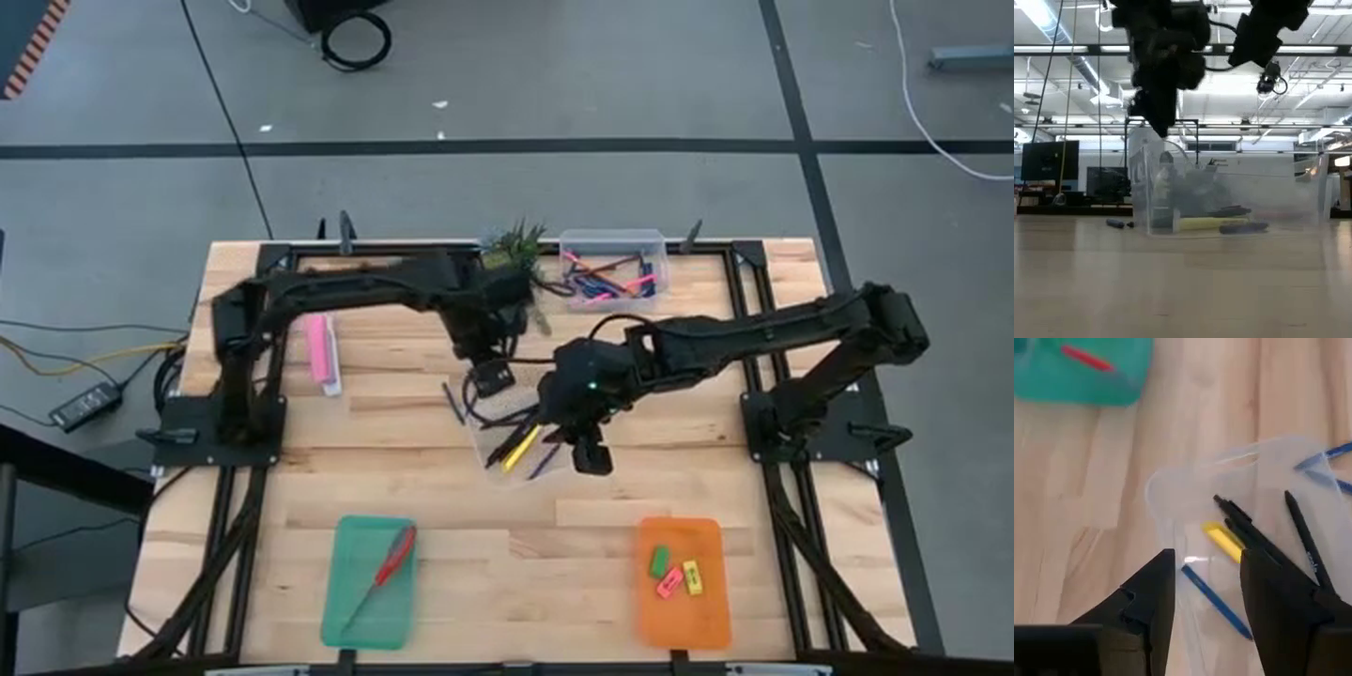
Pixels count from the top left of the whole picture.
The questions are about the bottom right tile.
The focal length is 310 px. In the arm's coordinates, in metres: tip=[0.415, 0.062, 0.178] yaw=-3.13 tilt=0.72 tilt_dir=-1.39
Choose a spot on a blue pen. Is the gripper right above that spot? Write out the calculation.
Blue pen: pixel (1212, 601)
Going straight down, the gripper lands at: (1223, 596)
Error right in the picture ≈ -0.010 m
Error up in the picture ≈ -0.005 m
Picture right, in the arm's axes = (cos(yaw), sin(yaw)) = (cos(-3.13), sin(-3.13)) = (-1.000, -0.012)
Picture up, in the arm's axes = (-sin(yaw), cos(yaw)) = (0.012, -1.000)
Move = error right · picture right + error up · picture up = -0.010 · (-1.000, -0.012) + (-0.005) · (0.012, -1.000) = (0.010, 0.005) m
New position = tip + move = (0.415, 0.062) + (0.010, 0.005) = (0.425, 0.067) m
Distance to move = √(0.010² + 0.005²) = 0.011 m
Lined up (within 0.02 m)? 0.011 < 0.02, so yes
